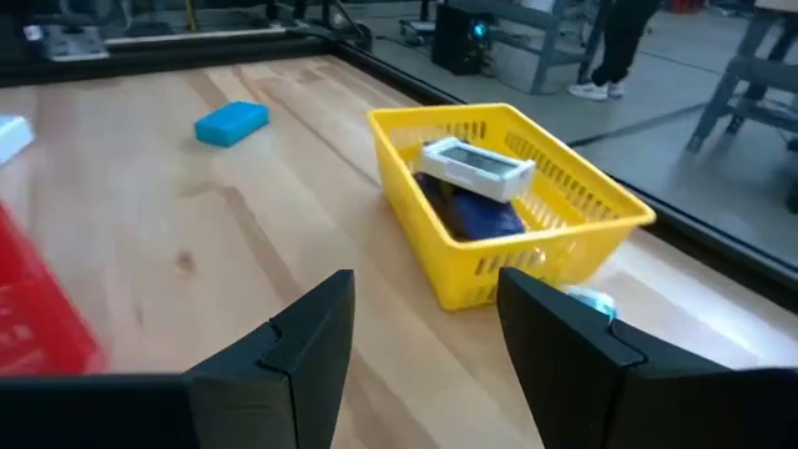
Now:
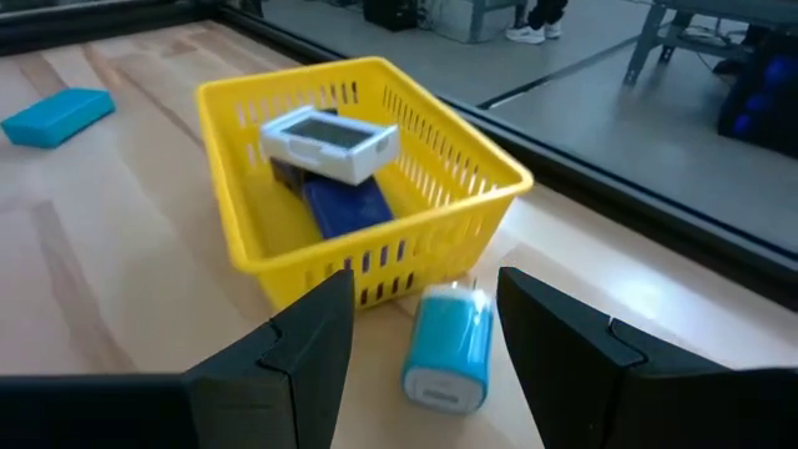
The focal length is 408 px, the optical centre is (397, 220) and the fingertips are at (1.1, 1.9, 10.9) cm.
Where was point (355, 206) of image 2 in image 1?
[496, 219]
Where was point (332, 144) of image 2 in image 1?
[482, 169]
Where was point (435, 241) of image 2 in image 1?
[560, 254]
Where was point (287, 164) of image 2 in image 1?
[442, 180]
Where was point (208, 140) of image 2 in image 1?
[382, 154]
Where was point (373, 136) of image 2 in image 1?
[518, 167]
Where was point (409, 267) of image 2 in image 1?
[539, 271]
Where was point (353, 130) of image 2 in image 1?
[498, 160]
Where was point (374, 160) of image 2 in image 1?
[517, 185]
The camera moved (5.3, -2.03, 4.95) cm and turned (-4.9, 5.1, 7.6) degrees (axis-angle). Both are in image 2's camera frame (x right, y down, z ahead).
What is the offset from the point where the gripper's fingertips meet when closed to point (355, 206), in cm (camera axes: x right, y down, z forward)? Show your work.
In image 1: (496, 219)
Lens distortion: small
Corrected for the turn = (496, 219) rotated by (4.9, -5.1, -7.6) degrees = (455, 174)
Shift in x = 455 - 355 = 100 px
Pixels from centre = 455 - 397 = 58 px
Depth = (focal length * move right - pixels from centre * move ahead) / shift = (408 * 5.3 - 58 * 4.95) / 100 = (2162.4 - 287.1) / 100 = 1875.3 / 100 = 18.8 cm
Right of the camera = (x - centre x) * depth / focal length = (355 - 397) * 18.8 / 408 = -1.9 cm
Down from the camera = (y - centre y) * depth / focal length = (206 - 220) * 18.8 / 408 = -0.6 cm
Offset = (right, down, depth) - fingertips = (-1.9, -0.6, 18.8) - (1.1, 1.9, 10.9) = (-3.0, -2.5, 7.9) cm
If I closed now, would that point be between the fingertips? no
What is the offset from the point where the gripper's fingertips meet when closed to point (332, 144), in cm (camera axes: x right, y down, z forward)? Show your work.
In image 1: (482, 169)
Lens distortion: small
Corrected for the turn = (482, 169) rotated by (4.9, -5.1, -7.6) degrees = (436, 126)
Shift in x = 436 - 332 = 104 px
Pixels from centre = 436 - 397 = 39 px
Depth = (focal length * move right - pixels from centre * move ahead) / shift = (408 * 5.3 - 39 * 4.95) / 104 = (2162.4 - 193.05) / 104 = 1969.35 / 104 = 18.9 cm
Right of the camera = (x - centre x) * depth / focal length = (332 - 397) * 18.9 / 408 = -3.0 cm
Down from the camera = (y - centre y) * depth / focal length = (144 - 220) * 18.9 / 408 = -3.5 cm
Offset = (right, down, depth) - fingertips = (-3.0, -3.5, 18.9) - (1.1, 1.9, 10.9) = (-4.1, -5.4, 8.0) cm
If I closed now, would that point be between the fingertips? no
